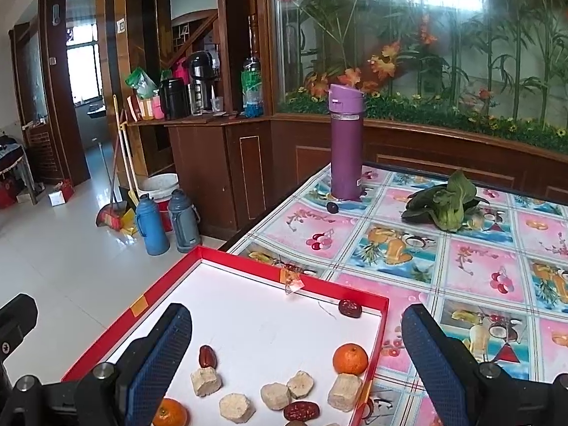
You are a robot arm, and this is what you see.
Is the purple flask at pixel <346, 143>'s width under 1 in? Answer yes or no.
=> no
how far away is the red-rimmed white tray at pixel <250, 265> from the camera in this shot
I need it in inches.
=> 15.0 in
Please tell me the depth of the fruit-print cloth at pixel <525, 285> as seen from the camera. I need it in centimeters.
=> 34.7 cm
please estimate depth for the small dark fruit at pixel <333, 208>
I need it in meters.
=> 0.551 m
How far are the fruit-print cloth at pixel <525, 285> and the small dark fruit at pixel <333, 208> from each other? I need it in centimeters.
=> 35.3 cm
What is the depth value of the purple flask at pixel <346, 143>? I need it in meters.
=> 0.549 m
